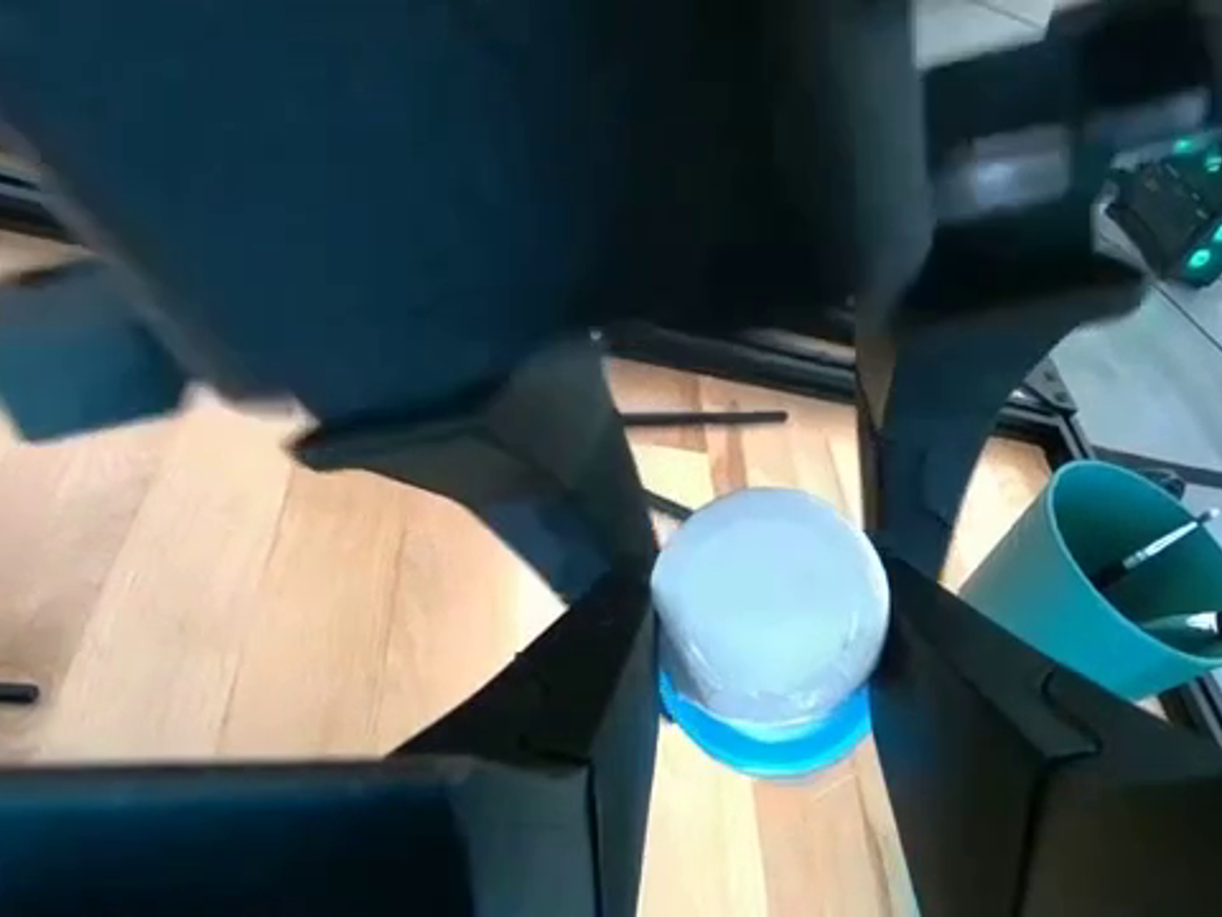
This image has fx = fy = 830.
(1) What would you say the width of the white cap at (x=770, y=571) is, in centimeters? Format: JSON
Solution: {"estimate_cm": 2.5}
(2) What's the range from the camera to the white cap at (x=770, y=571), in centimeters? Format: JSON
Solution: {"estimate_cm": 9.0}
